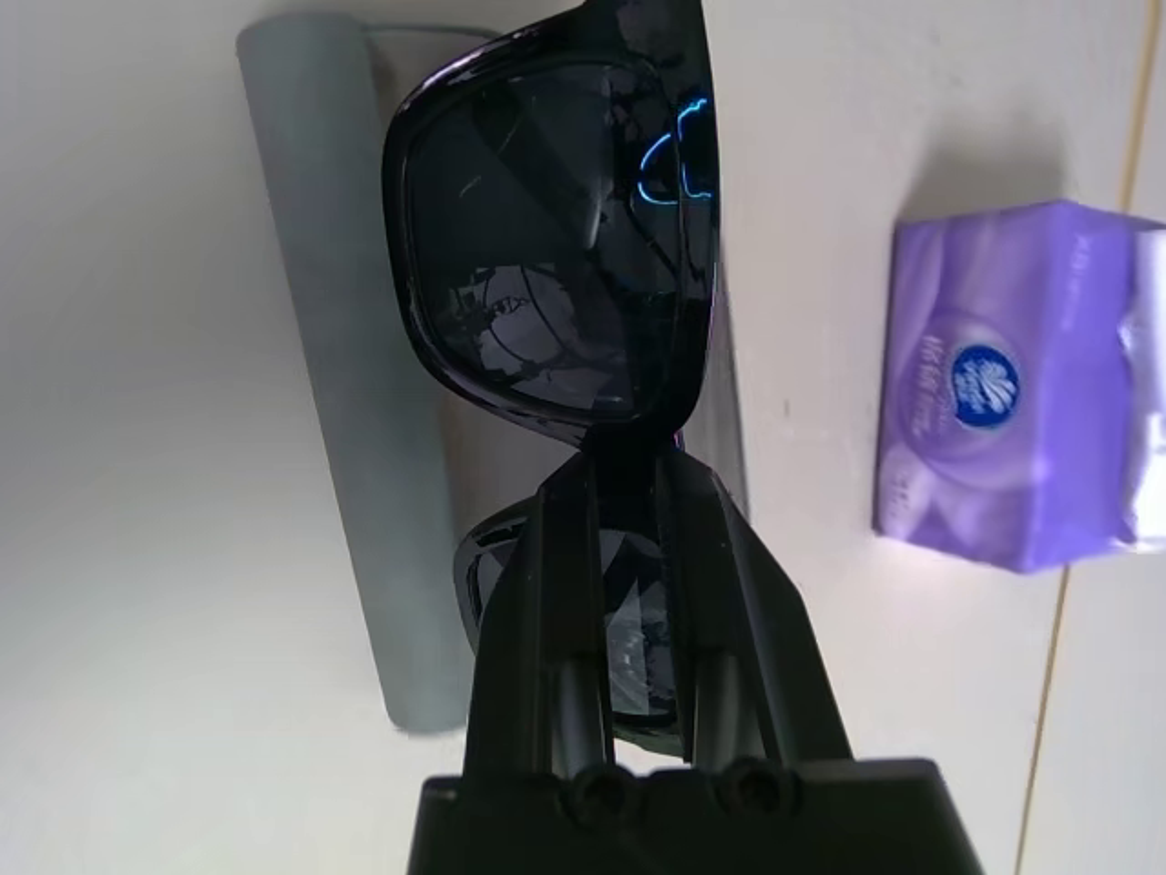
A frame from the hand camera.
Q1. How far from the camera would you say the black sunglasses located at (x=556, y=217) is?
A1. The camera is 112 mm from the black sunglasses located at (x=556, y=217).

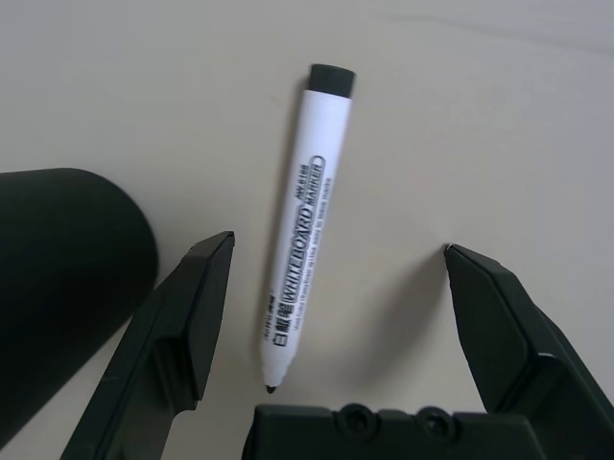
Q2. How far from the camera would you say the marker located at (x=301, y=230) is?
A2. The camera is 122 mm from the marker located at (x=301, y=230).

